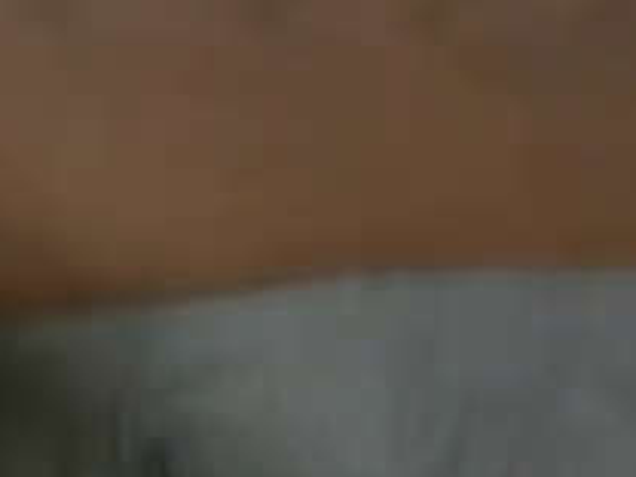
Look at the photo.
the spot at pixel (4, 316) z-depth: 384 millimetres.
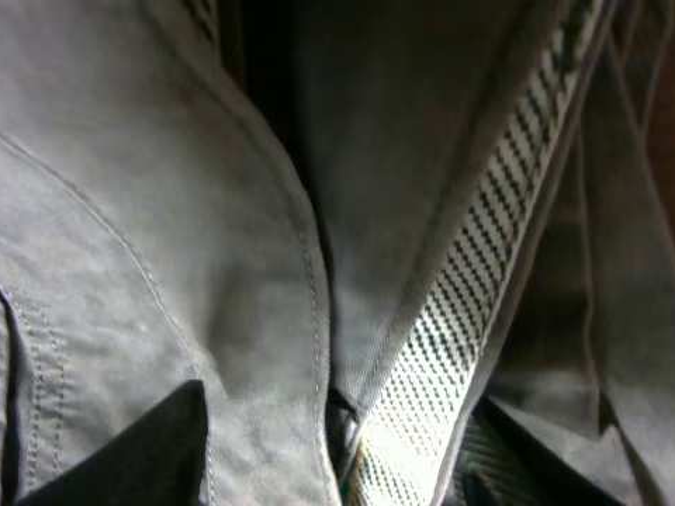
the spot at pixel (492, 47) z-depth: 66 millimetres.
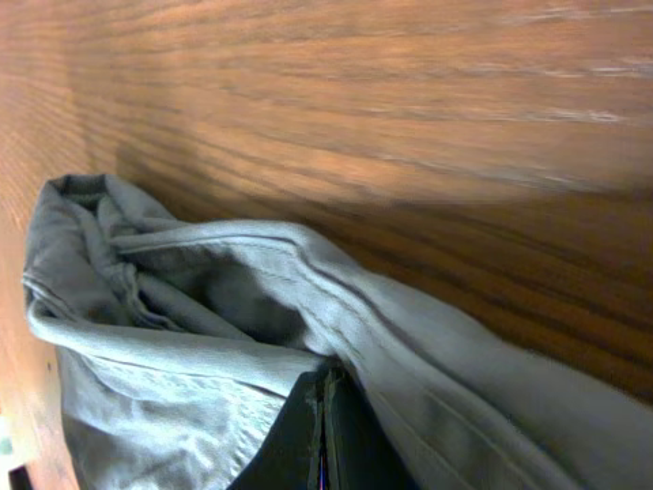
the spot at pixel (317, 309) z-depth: 99 millimetres.
